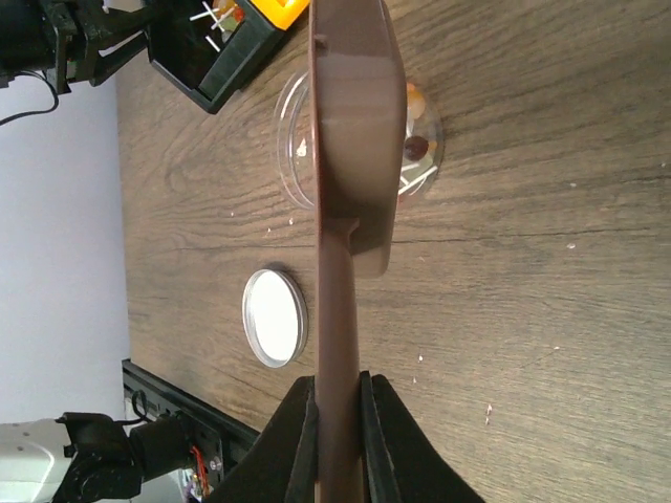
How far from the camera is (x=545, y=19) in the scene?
0.622 feet

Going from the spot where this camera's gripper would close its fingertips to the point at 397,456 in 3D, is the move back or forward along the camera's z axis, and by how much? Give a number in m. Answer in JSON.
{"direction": "back", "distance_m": 0.036}

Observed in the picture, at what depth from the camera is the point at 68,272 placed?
27.06 inches

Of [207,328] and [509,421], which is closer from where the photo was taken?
[509,421]

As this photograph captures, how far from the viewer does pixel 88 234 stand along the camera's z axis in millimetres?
708

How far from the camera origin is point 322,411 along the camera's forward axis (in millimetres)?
77

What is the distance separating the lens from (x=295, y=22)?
0.328m

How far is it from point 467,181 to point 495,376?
0.348 feet

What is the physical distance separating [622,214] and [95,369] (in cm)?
80.0

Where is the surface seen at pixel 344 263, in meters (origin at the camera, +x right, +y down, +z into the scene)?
(0.003, 0.003, 0.100)

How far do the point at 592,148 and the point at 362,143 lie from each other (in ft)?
0.445

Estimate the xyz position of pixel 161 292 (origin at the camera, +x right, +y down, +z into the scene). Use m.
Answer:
(-0.242, 0.059, 0.576)

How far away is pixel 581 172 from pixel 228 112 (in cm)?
33.5

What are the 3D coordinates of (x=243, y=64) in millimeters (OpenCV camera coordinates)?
(-72, -150, 327)

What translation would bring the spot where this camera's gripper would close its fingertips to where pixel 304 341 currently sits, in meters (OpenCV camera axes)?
(-0.025, 0.039, 0.239)

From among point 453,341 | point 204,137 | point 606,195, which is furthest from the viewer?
point 204,137

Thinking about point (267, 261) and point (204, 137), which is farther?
point (204, 137)

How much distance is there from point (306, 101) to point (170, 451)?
413 millimetres

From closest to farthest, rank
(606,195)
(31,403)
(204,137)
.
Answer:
(606,195)
(204,137)
(31,403)

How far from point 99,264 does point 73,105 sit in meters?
0.279

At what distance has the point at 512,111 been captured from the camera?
8.02 inches

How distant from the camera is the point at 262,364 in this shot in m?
0.388

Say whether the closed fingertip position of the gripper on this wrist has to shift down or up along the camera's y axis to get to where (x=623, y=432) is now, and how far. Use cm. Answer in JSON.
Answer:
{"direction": "down", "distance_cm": 4.4}

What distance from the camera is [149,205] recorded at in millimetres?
596

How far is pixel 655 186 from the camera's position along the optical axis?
0.163 m

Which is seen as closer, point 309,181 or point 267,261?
point 309,181

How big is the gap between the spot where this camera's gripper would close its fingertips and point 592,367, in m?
0.145
